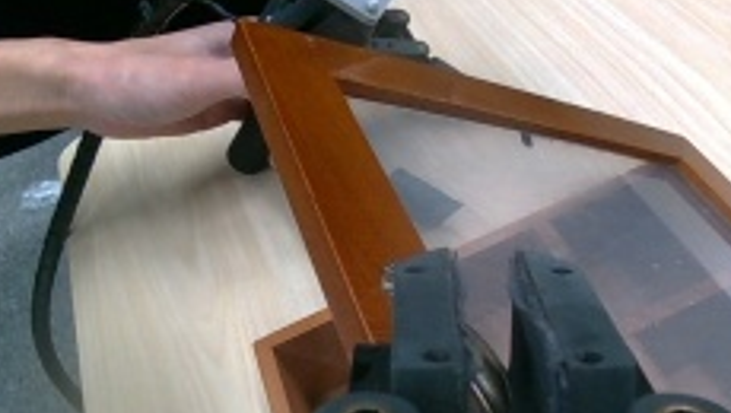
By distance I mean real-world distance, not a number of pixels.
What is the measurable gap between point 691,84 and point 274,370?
0.288 m

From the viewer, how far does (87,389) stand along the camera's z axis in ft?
1.179

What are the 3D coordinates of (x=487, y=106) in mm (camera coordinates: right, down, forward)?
(49, -39, 276)

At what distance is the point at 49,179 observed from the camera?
1.679m

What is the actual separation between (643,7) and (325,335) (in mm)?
318

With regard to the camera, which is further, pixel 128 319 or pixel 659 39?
pixel 659 39

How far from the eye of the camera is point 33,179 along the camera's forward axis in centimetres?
169.8

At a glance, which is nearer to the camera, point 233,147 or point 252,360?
point 252,360

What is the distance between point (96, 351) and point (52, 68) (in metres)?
0.146

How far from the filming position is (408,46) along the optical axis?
396 mm

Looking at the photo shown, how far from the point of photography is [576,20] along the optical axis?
0.458 metres

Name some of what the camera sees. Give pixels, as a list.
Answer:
- glass-paned lid [576, 239]

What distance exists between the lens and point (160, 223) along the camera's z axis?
431 mm

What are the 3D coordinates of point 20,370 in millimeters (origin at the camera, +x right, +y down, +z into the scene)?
(-634, 305, 1306)

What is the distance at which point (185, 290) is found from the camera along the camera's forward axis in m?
0.388

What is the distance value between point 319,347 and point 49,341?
27.8 centimetres

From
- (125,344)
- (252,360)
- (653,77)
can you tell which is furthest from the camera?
(653,77)

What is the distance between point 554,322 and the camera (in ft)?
0.273
